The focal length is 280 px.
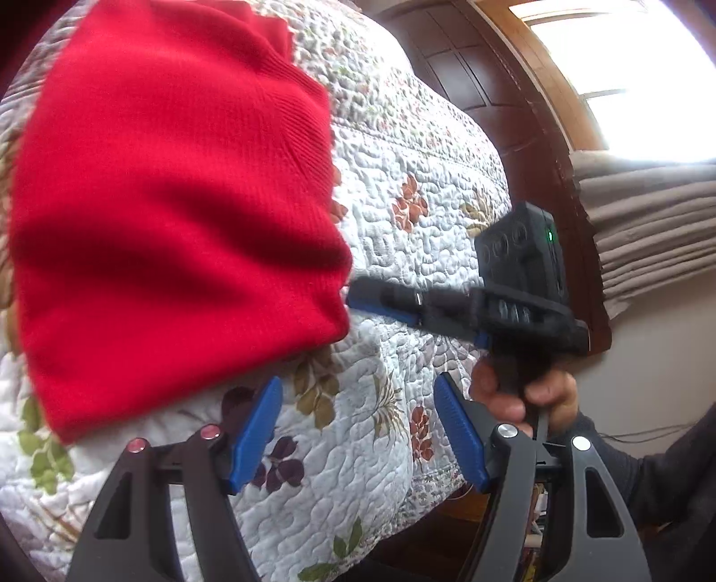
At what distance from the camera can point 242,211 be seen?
0.136 meters

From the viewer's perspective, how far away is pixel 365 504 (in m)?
0.207

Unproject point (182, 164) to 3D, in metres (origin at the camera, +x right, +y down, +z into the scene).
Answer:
(-0.088, -0.069, 0.107)

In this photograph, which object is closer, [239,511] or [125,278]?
[125,278]

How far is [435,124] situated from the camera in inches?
14.50

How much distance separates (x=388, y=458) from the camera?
23.9cm

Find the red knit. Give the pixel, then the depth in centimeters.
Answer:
(178, 215), 11.1 centimeters

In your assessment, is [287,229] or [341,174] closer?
[287,229]

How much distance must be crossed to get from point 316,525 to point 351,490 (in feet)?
0.151

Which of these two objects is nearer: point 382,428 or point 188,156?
point 188,156

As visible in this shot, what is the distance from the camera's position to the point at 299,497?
0.163 m

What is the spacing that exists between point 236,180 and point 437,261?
0.299 meters

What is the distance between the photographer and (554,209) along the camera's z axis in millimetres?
773

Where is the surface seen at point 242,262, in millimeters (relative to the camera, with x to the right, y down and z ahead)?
(-63, -21, 144)

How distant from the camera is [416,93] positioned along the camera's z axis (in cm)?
35.2

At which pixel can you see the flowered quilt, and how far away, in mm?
(425, 233), 357 mm

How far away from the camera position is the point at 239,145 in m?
0.134

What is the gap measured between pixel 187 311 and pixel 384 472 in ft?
0.746

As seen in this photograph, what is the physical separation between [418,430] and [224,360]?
307mm
